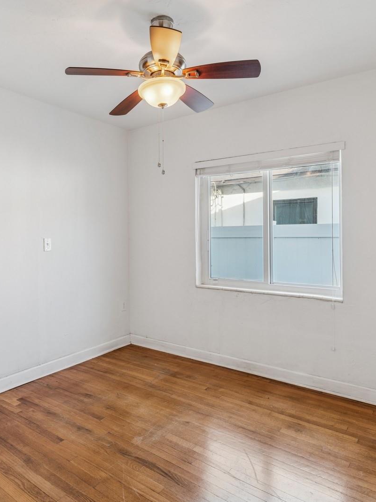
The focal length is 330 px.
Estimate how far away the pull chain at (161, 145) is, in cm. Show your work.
Edges: (160, 108), (161, 174)
Actual size: about 38.5 cm
Size in pixels = sqrt((161 - 160)^2 + (174 - 108)^2) = 66 px
Depth = focal length * actual size / size in pixels = 330 * 38.5 / 66 = 192.5 cm
